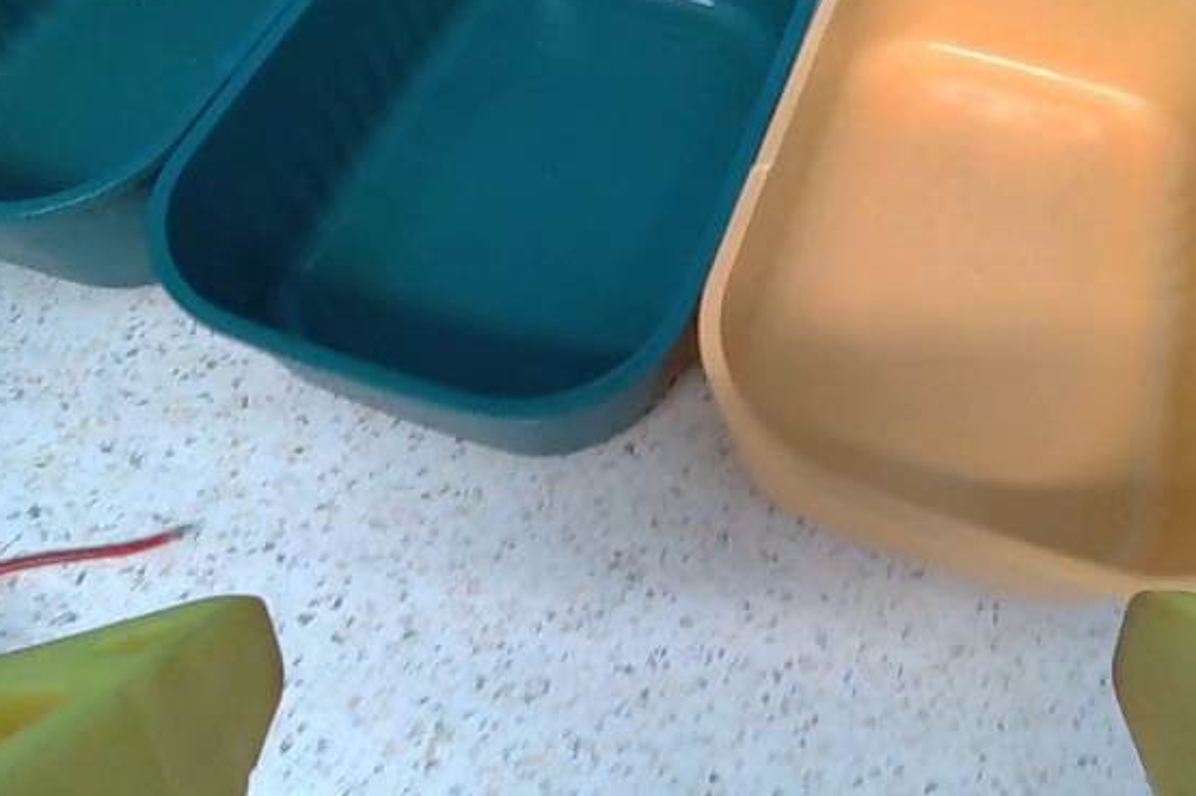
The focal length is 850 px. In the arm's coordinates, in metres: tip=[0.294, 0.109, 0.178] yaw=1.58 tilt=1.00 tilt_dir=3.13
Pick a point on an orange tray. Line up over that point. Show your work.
Orange tray: at (1013, 316)
Where the gripper would land: (680, 754)
Gap right in the picture ≈ 0.120 m
Gap up in the picture ≈ 0.139 m
Picture right, in the arm's axes = (cos(yaw), sin(yaw)) = (cos(1.58), sin(1.58)) = (-0.009, 1.000)
Picture up, in the arm's axes = (-sin(yaw), cos(yaw)) = (-1.000, -0.009)
Move = gap right × picture right + gap up × picture up = 0.120 × (-0.009, 1.000) + 0.139 × (-1.000, -0.009) = (-0.140, 0.119) m
Target = tip + move = (0.294, 0.109) + (-0.140, 0.119) = (0.154, 0.228) m
Length of the move = √((-0.140)² + 0.119²) = 0.184 m
Already lined up (within 0.02 m)? 0.184 ≥ 0.02, so no
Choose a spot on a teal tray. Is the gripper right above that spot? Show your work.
Teal tray: at (480, 154)
Where the gripper would land: (680, 754)
Gap right in the picture ≈ -0.077 m
Gap up in the picture ≈ 0.211 m
Picture right, in the arm's axes = (cos(yaw), sin(yaw)) = (cos(1.58), sin(1.58)) = (-0.009, 1.000)
Picture up, in the arm's axes = (-sin(yaw), cos(yaw)) = (-1.000, -0.009)
Move = gap right × picture right + gap up × picture up = -0.077 × (-0.009, 1.000) + 0.211 × (-1.000, -0.009) = (-0.210, -0.079) m
Target = tip + move = (0.294, 0.109) + (-0.210, -0.079) = (0.084, 0.030) m
Length of the move = √((-0.210)² + (-0.079)²) = 0.224 m
Lined up (within 0.02 m)? 0.224 ≥ 0.02, so no
